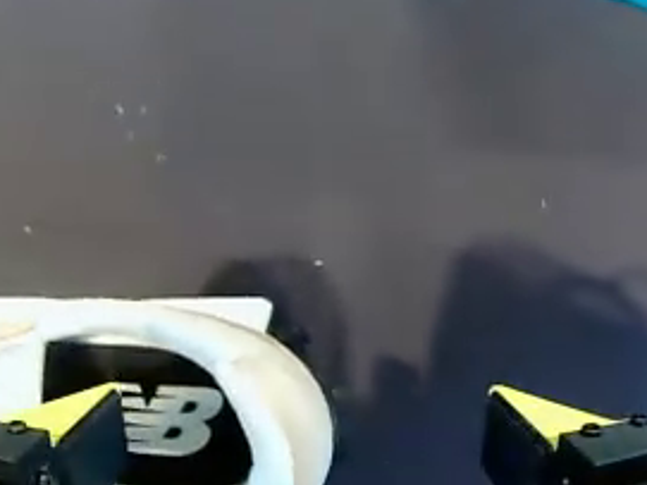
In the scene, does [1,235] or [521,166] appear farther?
[521,166]

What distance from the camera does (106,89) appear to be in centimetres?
22.5

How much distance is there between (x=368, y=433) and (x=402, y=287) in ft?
0.239

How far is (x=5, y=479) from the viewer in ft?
0.209

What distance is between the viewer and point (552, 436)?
0.086 metres

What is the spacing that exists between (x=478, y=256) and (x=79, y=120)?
0.701ft

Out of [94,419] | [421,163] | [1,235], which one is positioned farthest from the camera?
[421,163]

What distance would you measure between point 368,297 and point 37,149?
0.582ft

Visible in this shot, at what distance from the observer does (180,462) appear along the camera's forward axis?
17.6 centimetres

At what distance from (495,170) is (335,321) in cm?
12.1

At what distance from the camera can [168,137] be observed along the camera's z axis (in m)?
0.229

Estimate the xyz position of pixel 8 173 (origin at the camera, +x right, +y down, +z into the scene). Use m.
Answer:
(-0.153, -0.032, 0.209)

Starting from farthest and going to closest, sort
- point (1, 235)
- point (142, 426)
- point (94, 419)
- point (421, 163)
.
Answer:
point (421, 163) → point (1, 235) → point (142, 426) → point (94, 419)

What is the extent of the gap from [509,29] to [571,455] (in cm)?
28.0

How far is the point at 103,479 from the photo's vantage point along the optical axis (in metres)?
0.101

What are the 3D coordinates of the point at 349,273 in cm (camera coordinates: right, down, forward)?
(1.2, 1.5, 23.8)

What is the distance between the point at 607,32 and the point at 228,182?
29.6 centimetres

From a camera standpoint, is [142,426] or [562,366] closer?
[142,426]

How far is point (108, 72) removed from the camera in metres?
0.226

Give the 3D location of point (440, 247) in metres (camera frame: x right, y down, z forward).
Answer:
(0.059, 0.003, 0.250)

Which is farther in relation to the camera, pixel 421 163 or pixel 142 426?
pixel 421 163

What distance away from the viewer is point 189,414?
181 mm

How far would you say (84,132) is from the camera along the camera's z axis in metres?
0.220
